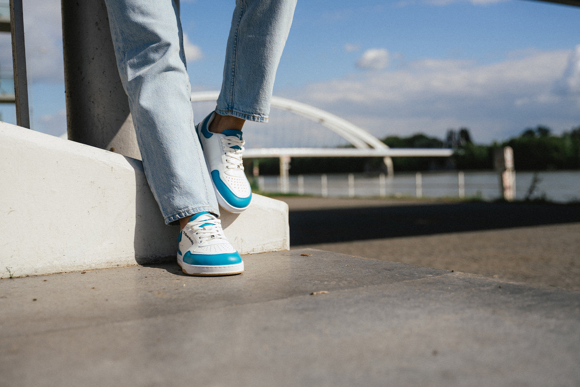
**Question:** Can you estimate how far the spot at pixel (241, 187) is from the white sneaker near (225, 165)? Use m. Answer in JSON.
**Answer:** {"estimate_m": 0.06}

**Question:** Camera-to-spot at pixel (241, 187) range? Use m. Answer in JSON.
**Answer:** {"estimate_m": 1.37}

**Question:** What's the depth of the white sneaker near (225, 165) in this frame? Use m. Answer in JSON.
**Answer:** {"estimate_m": 1.35}

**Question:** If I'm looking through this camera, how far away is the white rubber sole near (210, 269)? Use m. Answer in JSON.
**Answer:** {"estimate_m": 1.20}

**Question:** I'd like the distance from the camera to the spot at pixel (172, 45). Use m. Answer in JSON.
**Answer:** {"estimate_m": 1.29}

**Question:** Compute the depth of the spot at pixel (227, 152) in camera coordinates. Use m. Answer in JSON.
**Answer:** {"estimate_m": 1.36}

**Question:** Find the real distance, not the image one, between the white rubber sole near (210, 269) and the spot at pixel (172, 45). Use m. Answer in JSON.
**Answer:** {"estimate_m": 0.45}

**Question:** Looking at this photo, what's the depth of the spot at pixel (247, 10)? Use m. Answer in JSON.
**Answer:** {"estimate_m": 1.28}

